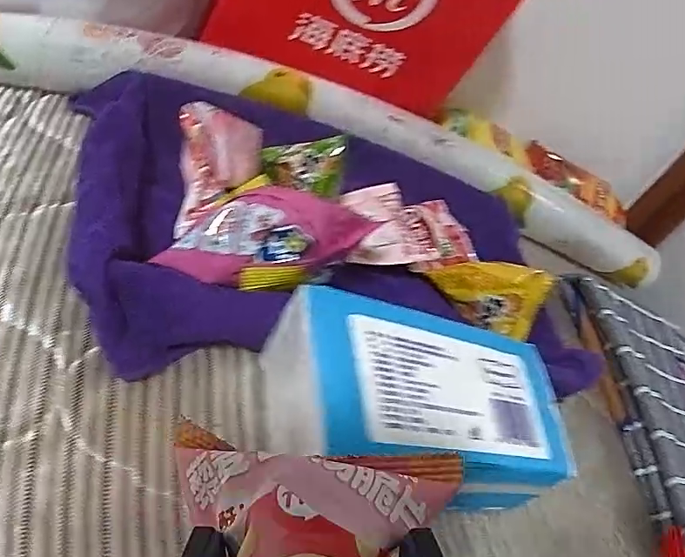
Need to know if the point at (136, 8) is further from the camera than the point at (345, 227).
A. Yes B. No
Answer: A
Estimate the distance that separates the point at (136, 8) and the point at (262, 508).
A. 0.571 metres B. 0.390 metres
Answer: B
Looking at this photo, what's the depth of the point at (115, 117)?
A. 0.297 metres B. 0.152 metres
Answer: A
Given the point at (77, 57) and the point at (336, 551), return the one closer to the camera.
A. the point at (77, 57) B. the point at (336, 551)
Answer: B
The point at (336, 551) from the point at (115, 117), distance?
A. 0.072 metres B. 0.288 metres C. 0.144 metres
Answer: B
Hey, which is nearer the camera, the point at (109, 526) or the point at (262, 508)?
A. the point at (262, 508) B. the point at (109, 526)
Answer: A
